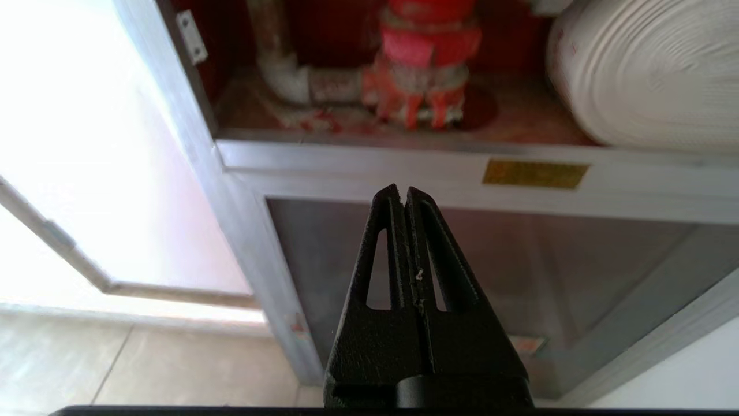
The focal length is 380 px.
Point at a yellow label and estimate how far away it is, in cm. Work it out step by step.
Location: (509, 172)
Opposite edges: (486, 171), (583, 177)
Size in pixels = sqrt((583 - 486)^2 + (177 - 171)^2) = 97 px
True size: about 8.9 cm
Depth = focal length * true size / size in pixels = 380 * 8.9 / 97 = 34.9 cm
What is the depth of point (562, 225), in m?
0.405
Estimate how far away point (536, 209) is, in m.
0.386
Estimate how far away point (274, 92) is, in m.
0.406
